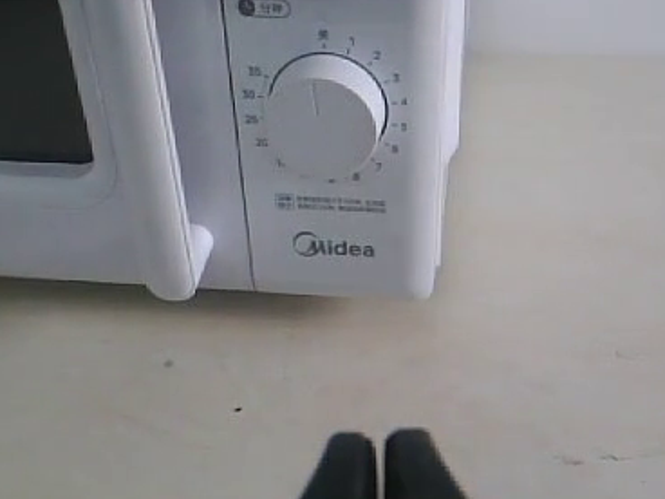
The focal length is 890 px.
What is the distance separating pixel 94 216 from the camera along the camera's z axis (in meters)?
0.39

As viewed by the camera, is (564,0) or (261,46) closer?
(261,46)

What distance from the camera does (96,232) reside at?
1.302 ft

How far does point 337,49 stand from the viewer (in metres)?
0.33

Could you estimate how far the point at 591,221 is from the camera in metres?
0.47

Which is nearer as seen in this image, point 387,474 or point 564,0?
point 387,474

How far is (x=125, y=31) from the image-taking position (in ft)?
1.01

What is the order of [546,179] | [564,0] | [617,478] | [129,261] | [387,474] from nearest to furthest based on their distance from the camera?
[387,474]
[617,478]
[129,261]
[546,179]
[564,0]

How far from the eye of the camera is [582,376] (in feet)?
1.23

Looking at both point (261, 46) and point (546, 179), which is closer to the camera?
point (261, 46)

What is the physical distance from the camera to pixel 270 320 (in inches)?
16.36

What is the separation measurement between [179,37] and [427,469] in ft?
0.87

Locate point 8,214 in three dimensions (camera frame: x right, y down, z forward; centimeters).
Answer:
(-14.3, -1.6, 40.5)

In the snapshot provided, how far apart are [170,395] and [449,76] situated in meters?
0.17

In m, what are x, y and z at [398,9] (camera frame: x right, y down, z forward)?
(0.023, -0.084, 0.312)

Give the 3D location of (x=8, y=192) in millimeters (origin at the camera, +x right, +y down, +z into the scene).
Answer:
(-141, -25, 398)

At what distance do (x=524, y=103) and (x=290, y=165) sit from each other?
11.51 inches

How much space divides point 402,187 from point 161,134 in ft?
0.31

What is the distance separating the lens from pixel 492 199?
49.3 cm

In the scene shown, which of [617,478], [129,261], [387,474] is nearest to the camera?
[387,474]

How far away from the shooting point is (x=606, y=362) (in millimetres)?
382

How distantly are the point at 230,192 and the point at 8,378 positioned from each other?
0.413ft

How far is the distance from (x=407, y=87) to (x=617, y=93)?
1.044ft
